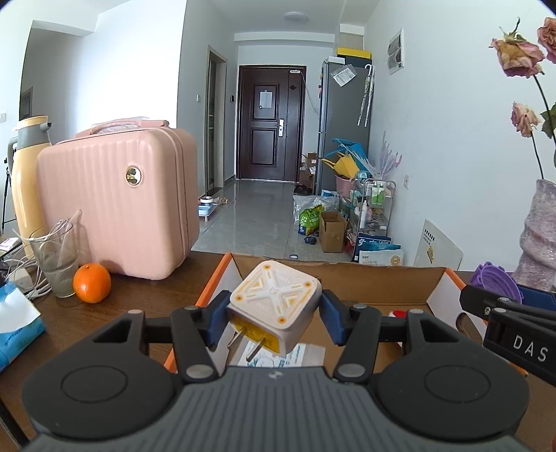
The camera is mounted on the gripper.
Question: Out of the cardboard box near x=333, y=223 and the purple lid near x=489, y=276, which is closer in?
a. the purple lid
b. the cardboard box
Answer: a

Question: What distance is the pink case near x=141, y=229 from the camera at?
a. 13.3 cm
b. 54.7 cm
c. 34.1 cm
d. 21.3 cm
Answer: c

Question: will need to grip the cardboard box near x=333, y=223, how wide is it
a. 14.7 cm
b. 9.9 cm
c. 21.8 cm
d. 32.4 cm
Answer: c

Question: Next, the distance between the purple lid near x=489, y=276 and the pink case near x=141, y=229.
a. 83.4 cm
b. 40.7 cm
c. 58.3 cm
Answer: b

